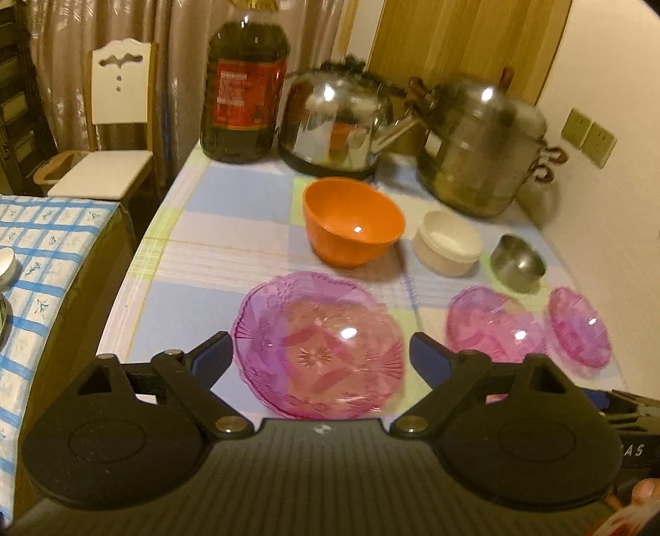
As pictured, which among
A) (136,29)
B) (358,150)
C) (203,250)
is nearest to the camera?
(203,250)

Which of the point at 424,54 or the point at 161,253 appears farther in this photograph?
the point at 424,54

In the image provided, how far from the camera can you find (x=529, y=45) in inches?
20.57

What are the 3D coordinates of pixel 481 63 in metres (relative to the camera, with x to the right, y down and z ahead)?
(0.403, -0.499, 0.581)

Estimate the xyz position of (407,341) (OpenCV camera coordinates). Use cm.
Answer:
(10.9, 10.3, 37.1)

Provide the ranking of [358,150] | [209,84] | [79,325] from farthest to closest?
[79,325] → [358,150] → [209,84]

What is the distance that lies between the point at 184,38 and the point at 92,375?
1.64 m

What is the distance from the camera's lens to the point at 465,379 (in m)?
0.08

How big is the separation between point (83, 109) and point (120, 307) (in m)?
1.87

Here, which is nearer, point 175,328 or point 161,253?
point 175,328

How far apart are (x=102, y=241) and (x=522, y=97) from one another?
4.256 ft

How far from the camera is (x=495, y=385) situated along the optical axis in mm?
79

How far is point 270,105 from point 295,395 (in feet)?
1.62

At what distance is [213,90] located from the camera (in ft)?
1.53

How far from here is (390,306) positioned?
0.41m

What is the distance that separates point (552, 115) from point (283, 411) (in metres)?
0.92

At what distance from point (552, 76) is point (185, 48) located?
5.075 ft

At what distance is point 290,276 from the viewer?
35.5 centimetres

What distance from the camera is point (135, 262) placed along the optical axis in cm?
36.2

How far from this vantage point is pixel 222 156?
22.18 inches

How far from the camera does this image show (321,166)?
57.9 cm

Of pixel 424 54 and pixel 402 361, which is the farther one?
pixel 424 54

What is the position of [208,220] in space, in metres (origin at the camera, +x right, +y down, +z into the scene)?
(-0.176, -0.062, 0.450)
